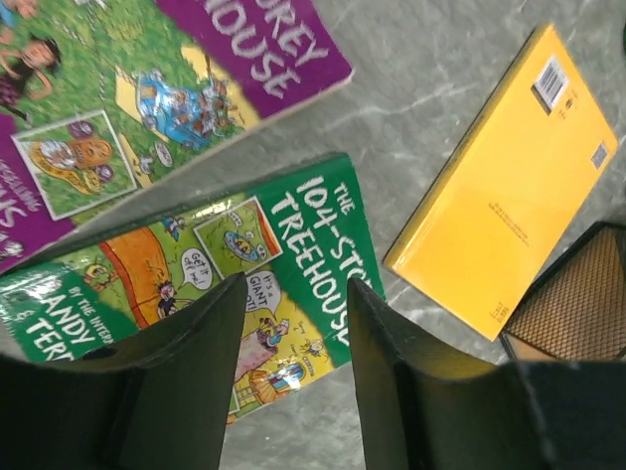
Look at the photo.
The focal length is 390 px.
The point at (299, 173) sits 0.224 metres from the camera.
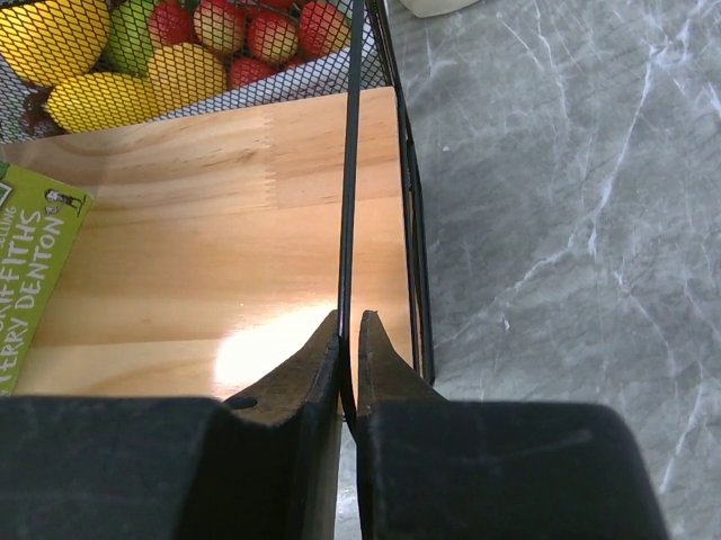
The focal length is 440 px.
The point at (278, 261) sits 0.204 metres from the camera.
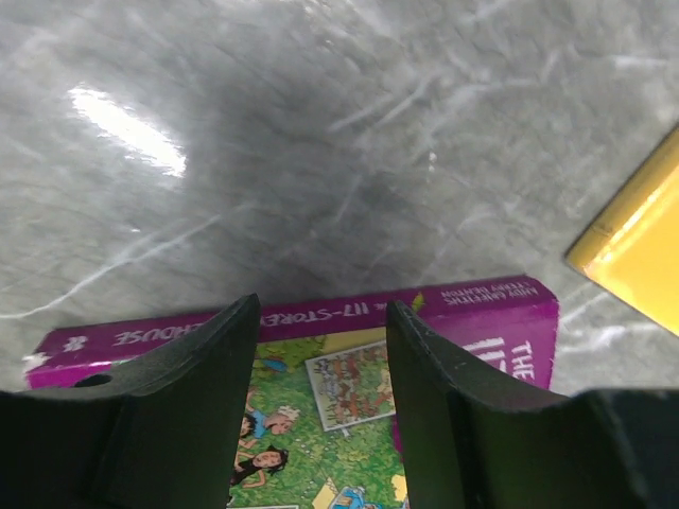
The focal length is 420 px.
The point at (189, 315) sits 0.164 metres from the camera.
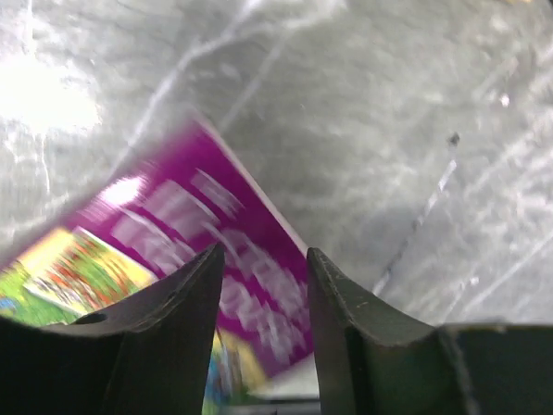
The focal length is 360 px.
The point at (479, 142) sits 0.214 metres from the camera.
